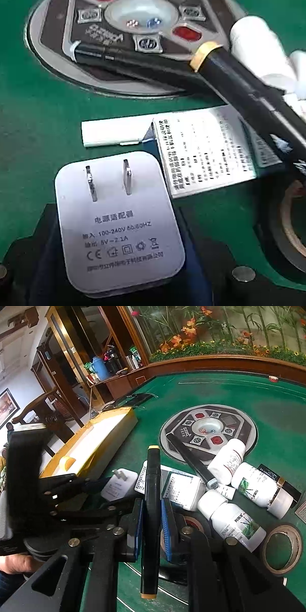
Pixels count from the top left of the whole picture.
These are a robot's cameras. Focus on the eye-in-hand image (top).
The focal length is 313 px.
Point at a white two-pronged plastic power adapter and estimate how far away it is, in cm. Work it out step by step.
Location: (117, 226)
Opposite edges: (61, 235), (174, 214)
Apparent span = √((174 - 61)² + (235 - 214)²) = 115 px
True span ≈ 4.0 cm
Distance = focal length · true span / apparent span = 313 · 4.0 / 115 = 10.9 cm
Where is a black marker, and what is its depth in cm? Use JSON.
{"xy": [255, 98], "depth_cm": 10.0}
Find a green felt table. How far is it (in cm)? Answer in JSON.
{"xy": [0, 106], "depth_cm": 19.0}
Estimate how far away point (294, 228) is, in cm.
13.3
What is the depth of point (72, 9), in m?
0.257
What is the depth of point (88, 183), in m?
0.112
